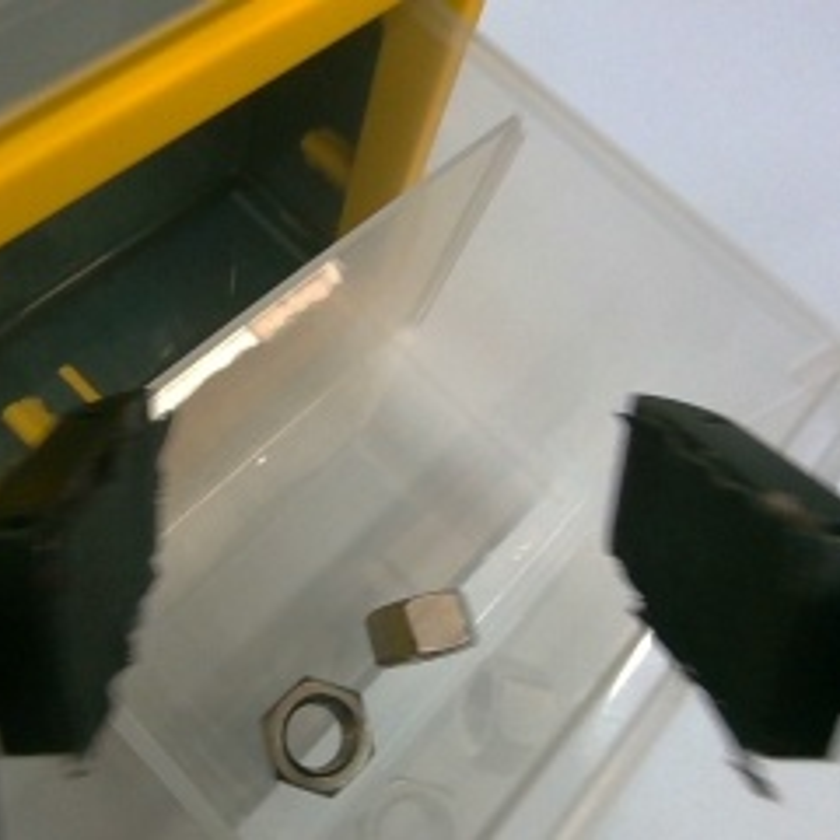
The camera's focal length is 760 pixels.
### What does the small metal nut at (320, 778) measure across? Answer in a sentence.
The physical width of the small metal nut at (320, 778) comes out to 2.2 cm.

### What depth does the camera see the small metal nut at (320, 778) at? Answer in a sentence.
From the lens, the small metal nut at (320, 778) is about 14.3 cm away.

